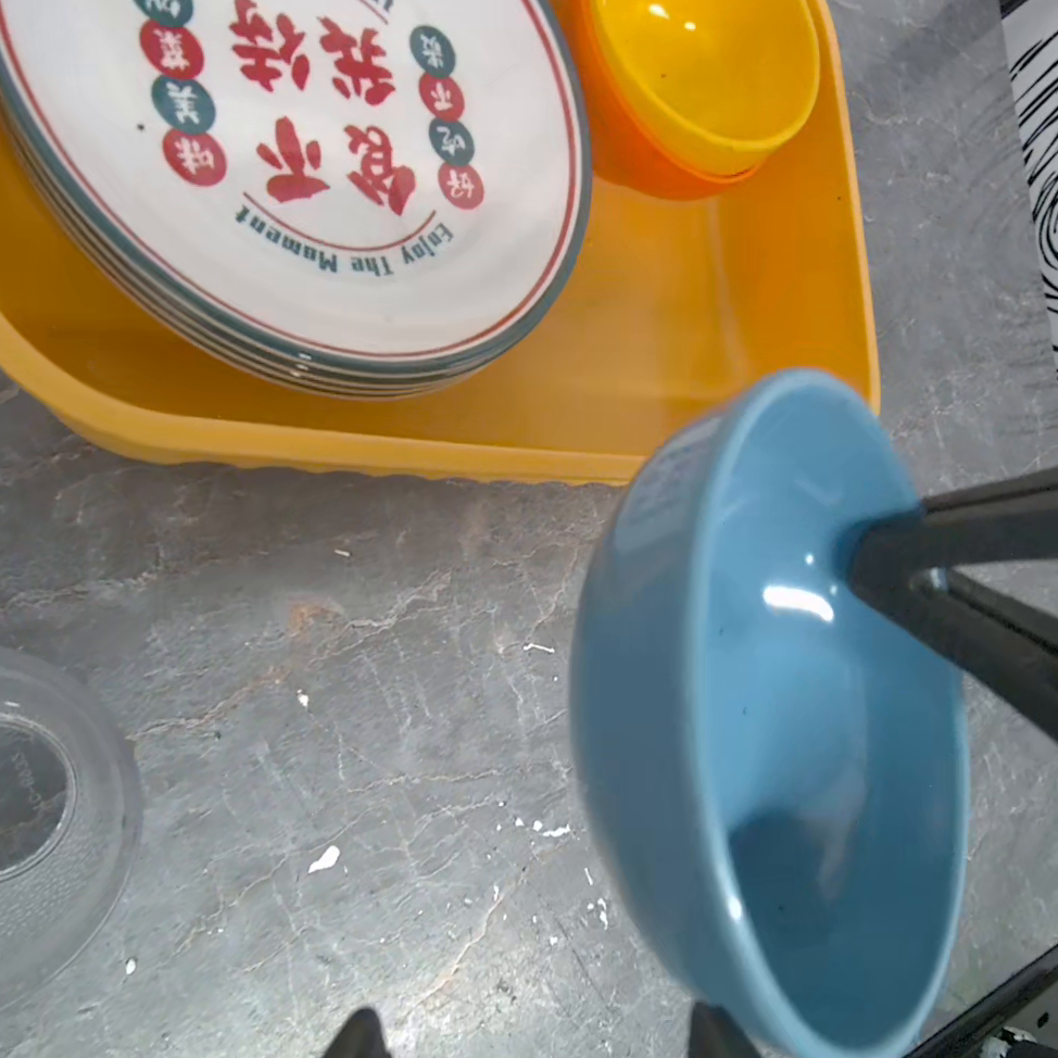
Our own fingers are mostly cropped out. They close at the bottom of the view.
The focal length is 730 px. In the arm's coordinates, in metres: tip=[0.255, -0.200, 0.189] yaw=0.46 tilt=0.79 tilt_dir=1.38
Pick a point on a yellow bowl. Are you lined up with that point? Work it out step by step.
Yellow bowl: pixel (706, 29)
Going straight down, the gripper lands at: (251, 846)
Error right in the picture ≈ 0.172 m
Error up in the picture ≈ 0.336 m
Picture right, in the arm's axes = (cos(yaw), sin(yaw)) = (cos(0.46), sin(0.46)) = (0.896, 0.444)
Picture up, in the arm's axes = (-sin(yaw), cos(yaw)) = (-0.444, 0.896)
Move = error right × picture right + error up × picture up = 0.172 × (0.896, 0.444) + 0.336 × (-0.444, 0.896) = (0.005, 0.377) m
New position = tip + move = (0.255, -0.200) + (0.005, 0.377) = (0.260, 0.177) m
Length of the move = √(0.005² + 0.377²) = 0.377 m
Lined up (within 0.02 m)? 0.377 ≥ 0.02, so no
